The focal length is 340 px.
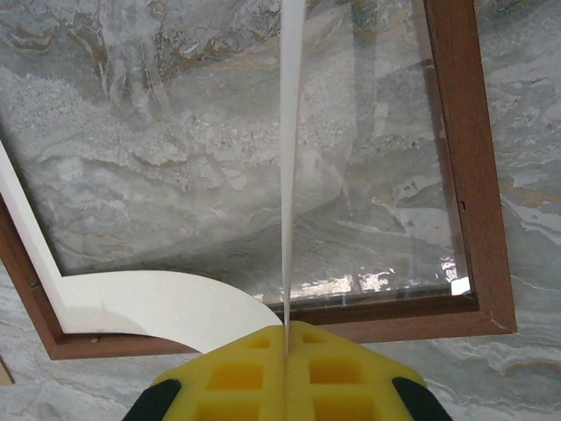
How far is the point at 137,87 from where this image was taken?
205mm

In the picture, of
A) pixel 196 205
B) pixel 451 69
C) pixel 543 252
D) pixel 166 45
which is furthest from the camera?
pixel 196 205

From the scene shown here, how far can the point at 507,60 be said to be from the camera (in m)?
0.151

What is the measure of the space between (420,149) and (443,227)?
1.70 inches

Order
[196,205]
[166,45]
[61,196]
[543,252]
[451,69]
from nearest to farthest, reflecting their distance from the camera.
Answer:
[451,69] < [543,252] < [166,45] < [196,205] < [61,196]

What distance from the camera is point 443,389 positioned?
20.8 centimetres

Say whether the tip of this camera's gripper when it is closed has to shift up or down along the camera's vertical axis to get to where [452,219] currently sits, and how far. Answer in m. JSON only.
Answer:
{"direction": "up", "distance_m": 0.031}

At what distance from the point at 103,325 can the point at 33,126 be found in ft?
0.509

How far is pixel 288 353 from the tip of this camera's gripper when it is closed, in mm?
21

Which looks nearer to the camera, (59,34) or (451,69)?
(451,69)

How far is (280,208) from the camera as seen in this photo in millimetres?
203

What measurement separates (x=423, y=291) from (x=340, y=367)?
139mm

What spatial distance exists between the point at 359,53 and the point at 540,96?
0.083 metres

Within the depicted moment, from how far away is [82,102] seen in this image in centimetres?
21.8

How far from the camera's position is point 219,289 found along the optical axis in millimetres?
222

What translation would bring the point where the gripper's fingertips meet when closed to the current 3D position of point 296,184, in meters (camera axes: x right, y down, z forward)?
(0.007, -0.050, 0.101)

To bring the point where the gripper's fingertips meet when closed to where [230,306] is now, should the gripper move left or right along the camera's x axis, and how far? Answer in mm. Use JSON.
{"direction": "left", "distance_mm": 34}

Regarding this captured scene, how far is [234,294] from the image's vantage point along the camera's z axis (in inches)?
8.64

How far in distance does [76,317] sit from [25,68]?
0.187 metres

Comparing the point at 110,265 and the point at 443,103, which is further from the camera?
the point at 110,265

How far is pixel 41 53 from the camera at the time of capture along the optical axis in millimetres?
216

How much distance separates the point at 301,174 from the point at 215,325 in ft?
0.384

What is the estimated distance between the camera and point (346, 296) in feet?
0.679

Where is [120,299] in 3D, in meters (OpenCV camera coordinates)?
(-0.119, 0.066, 0.252)

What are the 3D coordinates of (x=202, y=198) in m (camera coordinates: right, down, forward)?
(-0.049, -0.008, 0.215)

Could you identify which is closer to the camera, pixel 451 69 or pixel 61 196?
pixel 451 69

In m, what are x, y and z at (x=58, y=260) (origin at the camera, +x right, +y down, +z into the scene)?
(-0.176, 0.039, 0.267)
